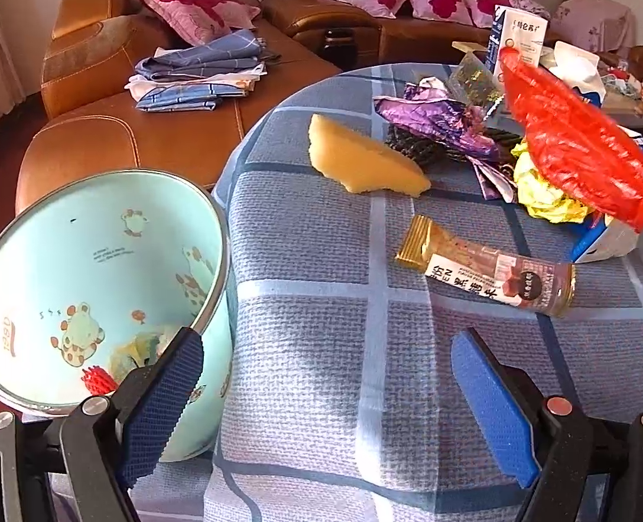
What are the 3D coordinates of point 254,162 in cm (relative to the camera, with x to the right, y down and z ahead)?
(-5.0, -7.2, 25.9)

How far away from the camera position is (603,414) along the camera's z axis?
132mm

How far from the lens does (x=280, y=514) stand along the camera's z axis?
0.190m

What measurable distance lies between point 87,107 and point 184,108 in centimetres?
36.7

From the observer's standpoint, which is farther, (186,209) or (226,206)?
(186,209)

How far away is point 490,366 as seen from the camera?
0.293 feet

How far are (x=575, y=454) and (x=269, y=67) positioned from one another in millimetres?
1121

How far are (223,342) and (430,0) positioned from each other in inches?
97.22

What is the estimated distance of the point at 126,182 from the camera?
0.285 meters

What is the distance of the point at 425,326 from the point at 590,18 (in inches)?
152.49

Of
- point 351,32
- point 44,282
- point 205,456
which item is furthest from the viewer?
point 351,32

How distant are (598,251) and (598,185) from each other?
4.61 inches

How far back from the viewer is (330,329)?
0.168 m

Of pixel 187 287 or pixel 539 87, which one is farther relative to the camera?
pixel 187 287

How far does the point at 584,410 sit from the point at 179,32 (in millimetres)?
1510

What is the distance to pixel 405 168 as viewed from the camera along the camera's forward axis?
9.34 inches

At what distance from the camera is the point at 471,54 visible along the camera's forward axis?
36.8 centimetres

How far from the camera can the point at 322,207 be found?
0.754 ft

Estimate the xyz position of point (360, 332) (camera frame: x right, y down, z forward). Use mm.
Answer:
(18, 33, 167)

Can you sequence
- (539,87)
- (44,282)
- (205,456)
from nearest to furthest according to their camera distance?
(539,87) → (44,282) → (205,456)

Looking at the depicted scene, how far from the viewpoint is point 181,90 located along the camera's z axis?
0.785 m

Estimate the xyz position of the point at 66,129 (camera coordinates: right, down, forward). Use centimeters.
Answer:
(-69.0, -33.8, 75.8)

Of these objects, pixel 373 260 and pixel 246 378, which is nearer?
pixel 246 378
